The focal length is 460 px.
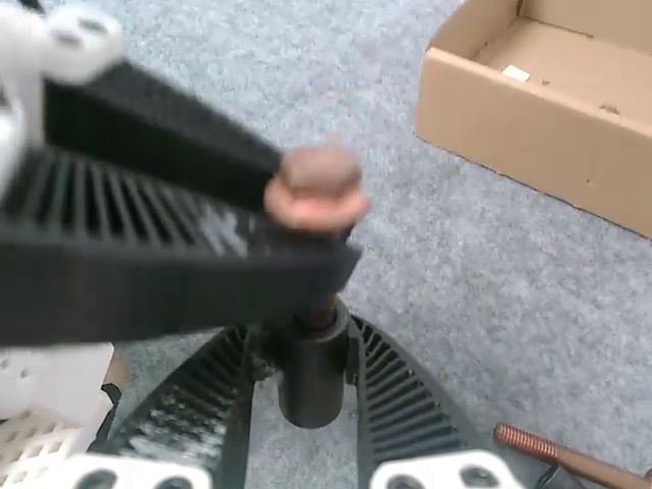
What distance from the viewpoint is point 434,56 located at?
0.275 m

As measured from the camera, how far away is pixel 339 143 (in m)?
0.325

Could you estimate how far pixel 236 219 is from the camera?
9.1 cm

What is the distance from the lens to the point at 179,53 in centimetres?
39.0

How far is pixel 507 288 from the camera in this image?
0.261 metres

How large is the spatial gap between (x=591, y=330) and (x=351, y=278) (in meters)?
0.129

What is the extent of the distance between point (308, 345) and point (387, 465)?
0.126ft

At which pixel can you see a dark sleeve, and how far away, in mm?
(308,382), 118 mm

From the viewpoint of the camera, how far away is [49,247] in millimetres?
62

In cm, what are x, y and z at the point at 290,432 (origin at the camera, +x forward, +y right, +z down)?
(22.5, -1.5, 9.4)

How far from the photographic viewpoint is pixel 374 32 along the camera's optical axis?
393 mm

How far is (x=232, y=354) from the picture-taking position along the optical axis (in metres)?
0.105

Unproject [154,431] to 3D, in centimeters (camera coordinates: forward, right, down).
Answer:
(8.2, -2.9, 3.4)

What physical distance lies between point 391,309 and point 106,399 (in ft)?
0.503

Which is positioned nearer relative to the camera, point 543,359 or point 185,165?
point 185,165

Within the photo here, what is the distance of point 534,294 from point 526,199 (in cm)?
6.7

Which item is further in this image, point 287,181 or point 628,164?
point 628,164

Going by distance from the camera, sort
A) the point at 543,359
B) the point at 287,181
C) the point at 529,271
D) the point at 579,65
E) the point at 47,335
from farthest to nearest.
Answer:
the point at 579,65 > the point at 529,271 > the point at 543,359 > the point at 287,181 > the point at 47,335
